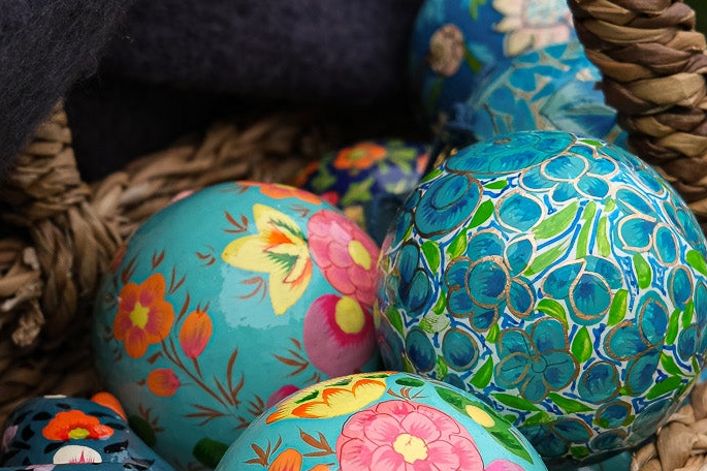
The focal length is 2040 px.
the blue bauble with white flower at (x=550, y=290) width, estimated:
7.6 cm
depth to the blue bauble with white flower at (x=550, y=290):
45.7 cm
